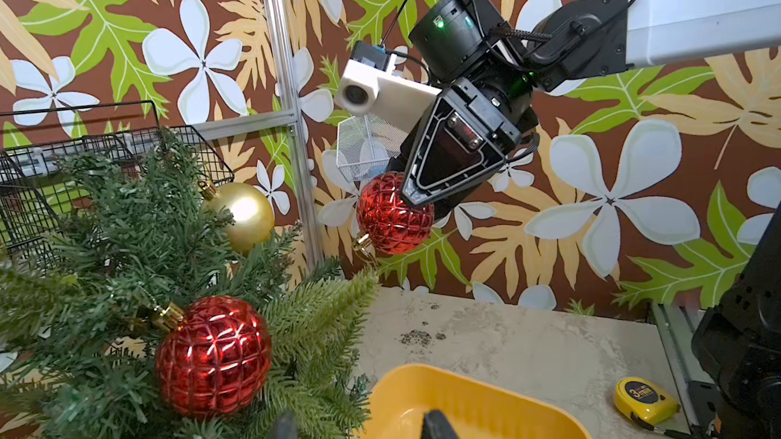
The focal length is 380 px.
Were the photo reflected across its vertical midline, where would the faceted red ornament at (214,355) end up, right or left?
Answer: Right.
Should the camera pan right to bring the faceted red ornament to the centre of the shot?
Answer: No.
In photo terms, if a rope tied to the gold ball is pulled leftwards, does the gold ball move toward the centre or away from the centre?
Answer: Away from the centre.
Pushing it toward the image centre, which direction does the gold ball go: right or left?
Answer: Right.
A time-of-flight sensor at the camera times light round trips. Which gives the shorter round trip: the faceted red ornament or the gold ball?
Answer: The faceted red ornament.
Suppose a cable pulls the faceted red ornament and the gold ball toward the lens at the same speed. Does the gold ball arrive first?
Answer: No.
